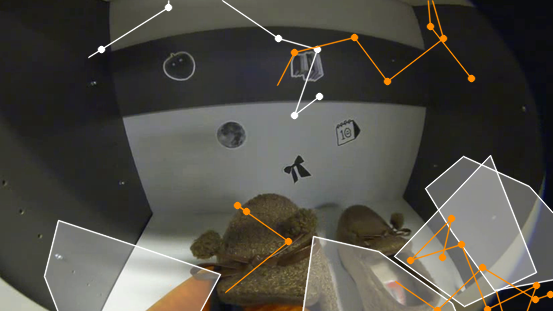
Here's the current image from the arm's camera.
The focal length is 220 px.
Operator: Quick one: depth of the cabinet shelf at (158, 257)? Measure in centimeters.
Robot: 23.6 cm.
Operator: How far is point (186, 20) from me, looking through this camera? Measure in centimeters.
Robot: 21.0 cm.
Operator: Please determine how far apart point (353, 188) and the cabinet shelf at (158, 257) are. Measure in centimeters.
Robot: 34.2 cm.
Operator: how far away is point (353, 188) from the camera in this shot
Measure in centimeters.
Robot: 36.4 cm.
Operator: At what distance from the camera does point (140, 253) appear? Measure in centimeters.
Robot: 23.4 cm.
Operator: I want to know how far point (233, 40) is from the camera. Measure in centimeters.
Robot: 23.6 cm.
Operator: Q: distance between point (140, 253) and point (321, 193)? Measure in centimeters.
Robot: 31.0 cm.
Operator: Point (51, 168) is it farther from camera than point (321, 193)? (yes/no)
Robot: No.
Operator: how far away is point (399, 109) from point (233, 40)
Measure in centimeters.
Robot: 28.3 cm.
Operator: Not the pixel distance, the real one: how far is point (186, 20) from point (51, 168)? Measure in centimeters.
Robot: 25.7 cm.
